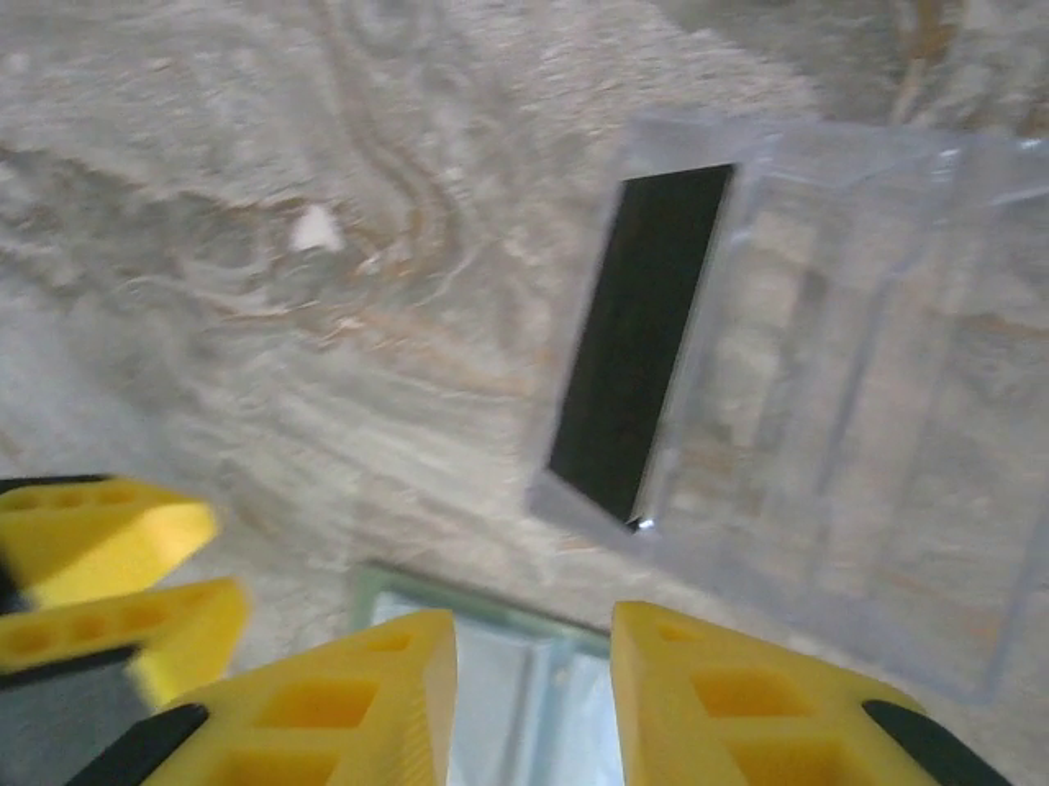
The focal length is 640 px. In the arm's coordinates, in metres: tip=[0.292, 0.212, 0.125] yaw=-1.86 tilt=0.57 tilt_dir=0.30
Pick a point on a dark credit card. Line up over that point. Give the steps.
Dark credit card: pixel (640, 344)
Where the gripper would land: (649, 516)
Offset right in the picture ≈ 0.003 m
Offset up in the picture ≈ 0.049 m
Picture right, in the arm's axes = (cos(yaw), sin(yaw)) = (cos(-1.86), sin(-1.86)) = (-0.285, -0.958)
Picture up, in the arm's axes = (-sin(yaw), cos(yaw)) = (0.958, -0.285)
Move = offset right × picture right + offset up × picture up = 0.003 × (-0.285, -0.958) + 0.049 × (0.958, -0.285) = (0.046, -0.017) m
Goal = tip + move = (0.292, 0.212) + (0.046, -0.017) = (0.338, 0.195) m
Distance to move = √(0.046² + (-0.017)²) = 0.049 m
Lined up before moving (within 0.02 m)? 0.049 ≥ 0.02, so no
